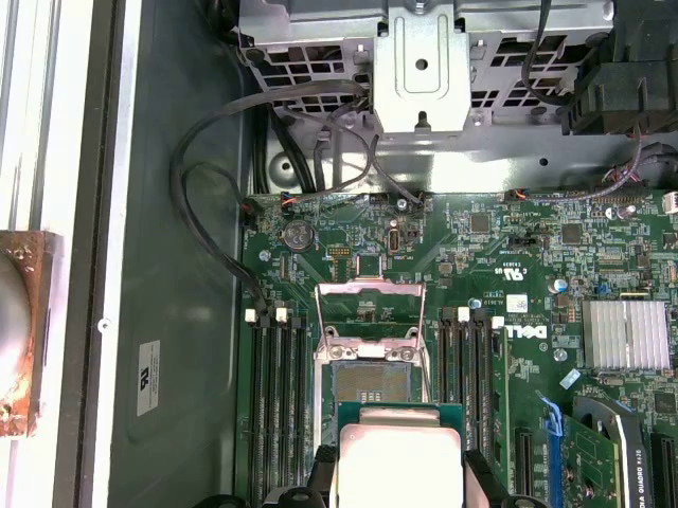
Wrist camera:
How far does the camera sit from point (x=358, y=381), in meters? Format: JSON
=> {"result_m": 0.275}
Is point (x=532, y=80) in front of point (x=74, y=424), as seen from the camera? Format: JSON
=> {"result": false}
More than 0.4 m between the camera and point (x=400, y=291)? Format: JSON
=> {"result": false}
Who is nearer to the camera, point (x=254, y=493) or point (x=89, y=400)? Format: JSON
=> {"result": "point (x=89, y=400)"}
Depth reading at point (x=7, y=273), in meters? Format: JSON
=> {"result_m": 0.312}
Checking: how far is point (x=7, y=273) from point (x=254, y=493), in meters? Format: JSON
=> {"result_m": 0.243}
What is the true 3D distance from point (x=74, y=424) to point (x=400, y=291), in meters? Format: JSON
=> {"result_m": 0.194}
